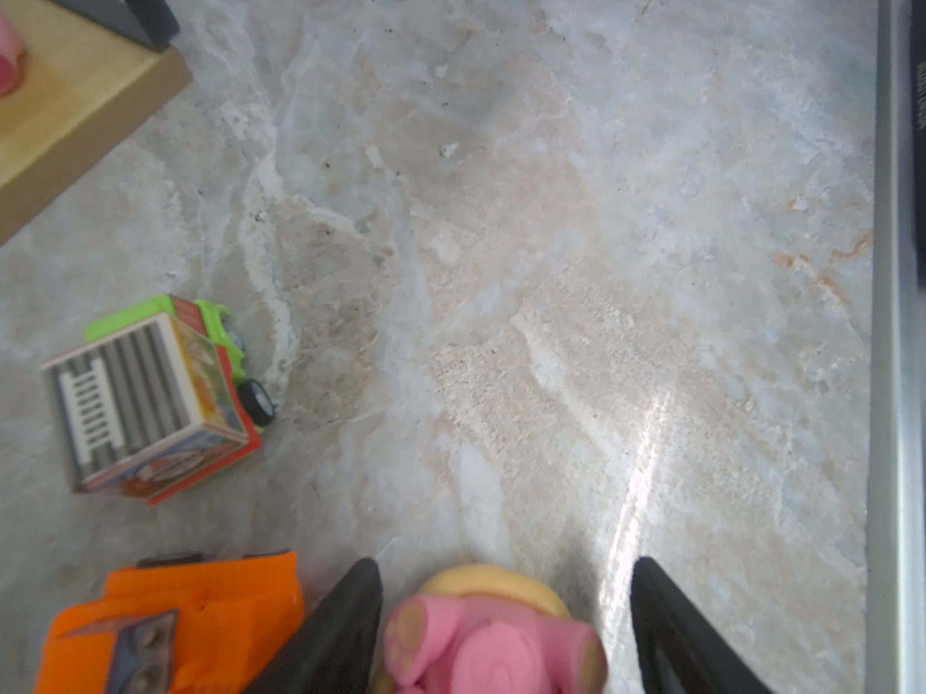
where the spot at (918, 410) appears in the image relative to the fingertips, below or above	Above
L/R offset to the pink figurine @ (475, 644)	Left: 0.6 centimetres
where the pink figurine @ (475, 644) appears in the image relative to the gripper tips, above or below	Below
